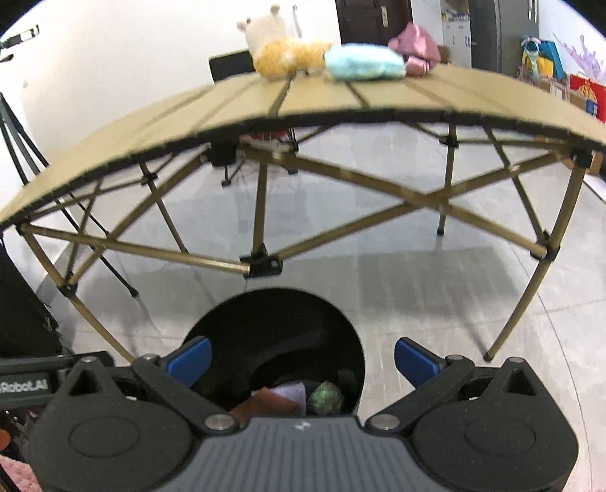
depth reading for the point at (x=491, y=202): 0.87 meters
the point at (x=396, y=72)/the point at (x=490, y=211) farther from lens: the point at (x=490, y=211)
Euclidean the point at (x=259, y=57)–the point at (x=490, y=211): 0.90 meters
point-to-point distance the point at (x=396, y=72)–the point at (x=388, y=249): 0.58 meters
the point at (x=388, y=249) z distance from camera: 0.76 meters
